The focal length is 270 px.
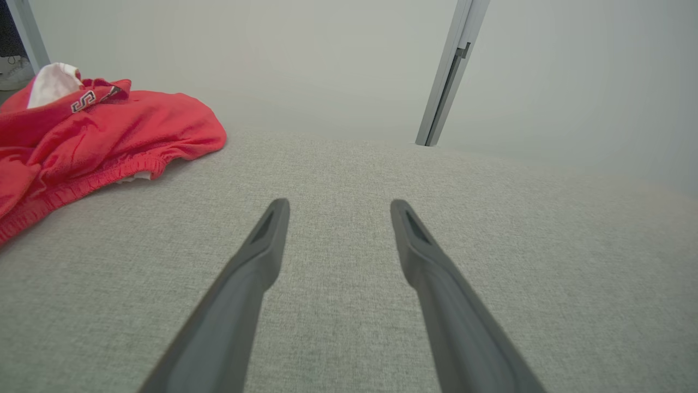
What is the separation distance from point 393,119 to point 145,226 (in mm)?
606

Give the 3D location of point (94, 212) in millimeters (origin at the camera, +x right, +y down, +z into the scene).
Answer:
(-221, 21, 224)

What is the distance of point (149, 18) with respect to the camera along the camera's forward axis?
0.583m

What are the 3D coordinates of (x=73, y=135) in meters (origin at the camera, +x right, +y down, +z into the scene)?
(-0.253, -0.049, 0.233)

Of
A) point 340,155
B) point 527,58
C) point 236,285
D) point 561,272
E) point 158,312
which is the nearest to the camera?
point 236,285

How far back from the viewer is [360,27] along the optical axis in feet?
1.930

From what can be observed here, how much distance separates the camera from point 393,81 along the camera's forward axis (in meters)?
0.652

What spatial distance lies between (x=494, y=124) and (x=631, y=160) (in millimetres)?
458

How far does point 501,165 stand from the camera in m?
0.406

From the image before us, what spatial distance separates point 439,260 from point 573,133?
89.3cm

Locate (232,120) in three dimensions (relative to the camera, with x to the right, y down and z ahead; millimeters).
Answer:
(-312, -183, 717)

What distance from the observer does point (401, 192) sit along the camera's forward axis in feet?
0.970

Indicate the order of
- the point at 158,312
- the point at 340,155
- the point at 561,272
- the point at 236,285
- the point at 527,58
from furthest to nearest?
the point at 527,58, the point at 340,155, the point at 561,272, the point at 158,312, the point at 236,285

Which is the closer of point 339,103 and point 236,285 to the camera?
point 236,285

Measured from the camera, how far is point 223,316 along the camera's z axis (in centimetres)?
6.2

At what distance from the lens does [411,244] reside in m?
0.080

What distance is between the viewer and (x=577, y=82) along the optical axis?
64.0 centimetres

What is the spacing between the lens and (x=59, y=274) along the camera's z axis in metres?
0.174

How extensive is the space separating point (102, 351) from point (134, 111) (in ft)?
0.741

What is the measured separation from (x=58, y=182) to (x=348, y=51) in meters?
0.566

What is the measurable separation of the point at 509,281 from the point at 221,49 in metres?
0.716

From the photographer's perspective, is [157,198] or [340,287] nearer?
[340,287]

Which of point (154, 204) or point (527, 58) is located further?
point (527, 58)
